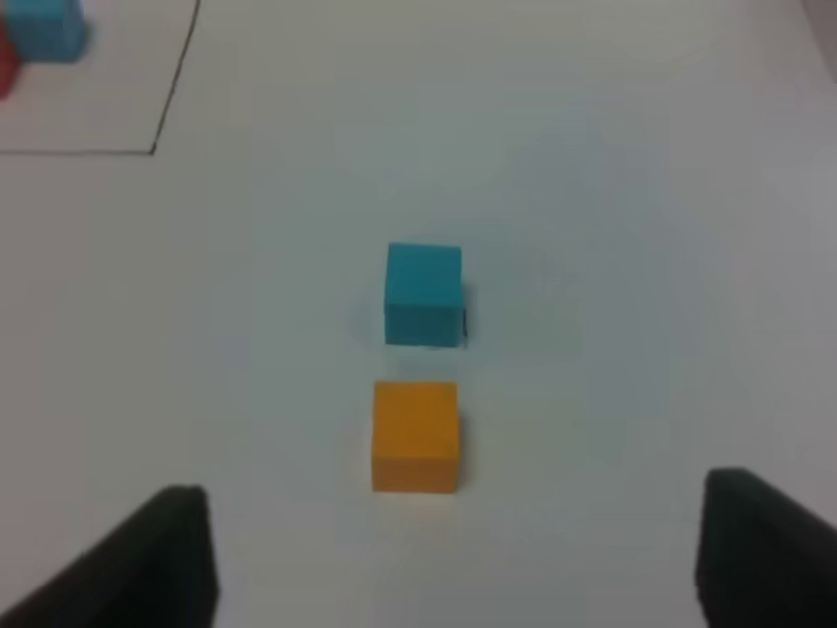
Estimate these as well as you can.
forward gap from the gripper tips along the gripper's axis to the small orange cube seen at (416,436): 21.9 cm
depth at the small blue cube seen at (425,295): 41.7 cm
